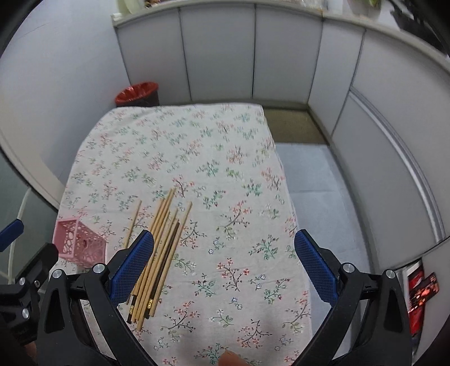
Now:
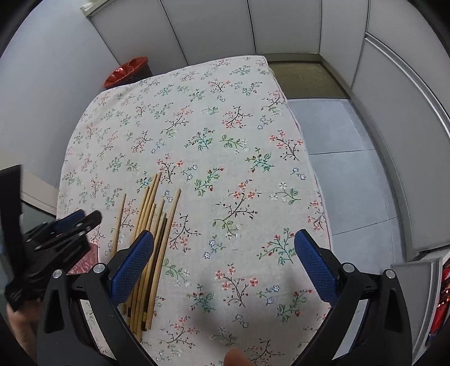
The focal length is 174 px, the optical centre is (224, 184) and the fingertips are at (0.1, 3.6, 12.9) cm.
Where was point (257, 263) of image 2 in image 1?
[249, 258]
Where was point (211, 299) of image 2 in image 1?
[212, 285]
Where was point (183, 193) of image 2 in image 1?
[193, 206]
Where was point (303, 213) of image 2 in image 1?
[282, 225]
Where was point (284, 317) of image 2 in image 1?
[270, 300]
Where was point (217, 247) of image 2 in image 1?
[219, 245]
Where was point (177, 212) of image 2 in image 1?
[189, 219]
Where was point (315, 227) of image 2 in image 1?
[290, 235]
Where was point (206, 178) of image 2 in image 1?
[212, 196]
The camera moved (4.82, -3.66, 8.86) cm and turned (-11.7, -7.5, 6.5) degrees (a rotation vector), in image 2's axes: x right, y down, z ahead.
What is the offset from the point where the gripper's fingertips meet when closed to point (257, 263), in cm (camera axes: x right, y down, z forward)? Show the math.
In image 1: (249, 258)
Lens distortion: small
With the camera's turn undone = (249, 258) rotated by (11.7, 7.5, -6.5) degrees = (277, 216)
Shift in y = 216 − 263 = -47 px
Pixels from centre = 216 − 184 = 32 px
Depth = (focal length × move down − pixels from centre × move ahead) ÷ shift = (174 × (-3.66) − 32 × 8.86) ÷ (-47) = (-636.84 − 283.52) ÷ (-47) = -920.36 ÷ (-47) = 19.6 cm
Right of the camera ≈ 4.0 cm
Down from the camera ≈ 9.8 cm
From the fingertips = (right, down, depth) − fingertips = (4.0, 9.8, 19.6) − (0.1, 3.6, 12.9) = (3.9, 6.2, 6.7) cm
Is that point where the fingertips would close? no
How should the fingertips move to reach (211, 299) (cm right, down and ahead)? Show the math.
In image 1: (212, 285)
Lens distortion: too large to triangulate
Estimated depth ≈ 18.7 cm
Right of the camera ≈ -1.8 cm
Down from the camera ≈ 14.8 cm
From the fingertips = (right, down, depth) − fingertips = (-1.8, 14.8, 18.7) − (0.1, 3.6, 12.9) = (-1.9, 11.2, 5.8) cm
Is that point where the fingertips would close? no
